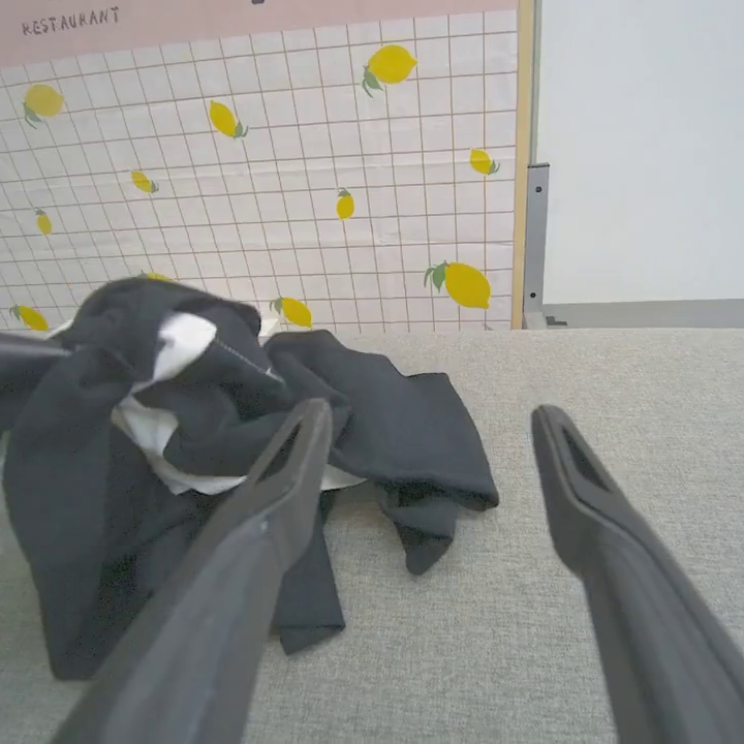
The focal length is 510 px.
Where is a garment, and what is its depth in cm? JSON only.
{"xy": [212, 370], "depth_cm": 22.3}
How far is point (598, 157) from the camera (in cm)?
97.1
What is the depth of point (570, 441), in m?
0.10
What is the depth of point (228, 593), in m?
0.07
